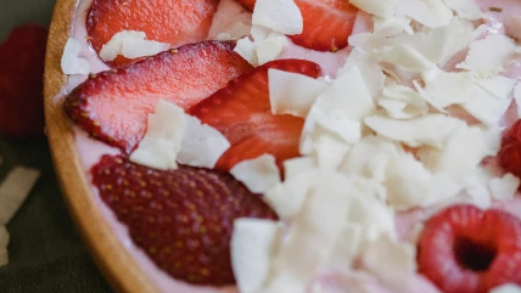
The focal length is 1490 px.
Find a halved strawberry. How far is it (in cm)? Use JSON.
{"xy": [146, 86], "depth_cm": 25.8}
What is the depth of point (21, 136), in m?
0.30
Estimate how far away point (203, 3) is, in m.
0.27
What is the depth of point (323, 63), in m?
0.26
